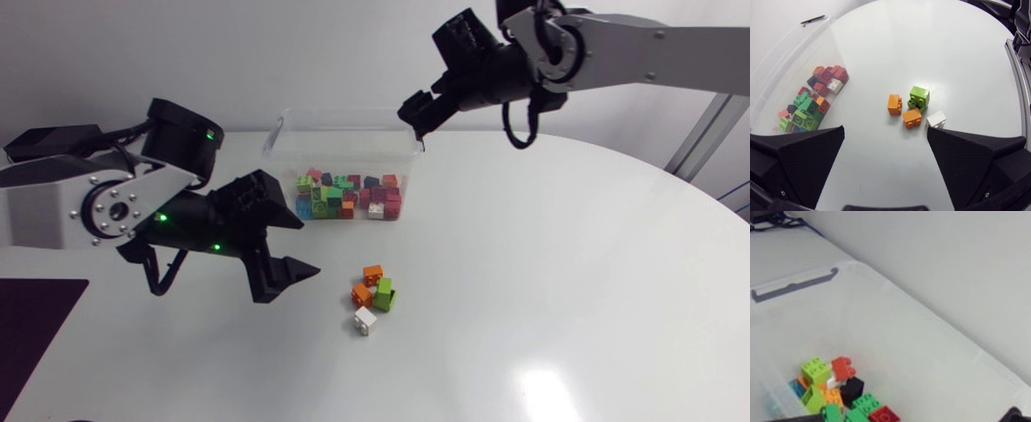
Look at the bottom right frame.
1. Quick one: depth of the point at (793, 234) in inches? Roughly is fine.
34 in
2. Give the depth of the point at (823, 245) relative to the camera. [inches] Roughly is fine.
33 in
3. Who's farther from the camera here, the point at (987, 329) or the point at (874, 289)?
the point at (987, 329)
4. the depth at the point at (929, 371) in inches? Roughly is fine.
14 in
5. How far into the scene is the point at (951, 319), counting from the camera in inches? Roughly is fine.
26 in
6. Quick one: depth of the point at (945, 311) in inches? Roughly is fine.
26 in
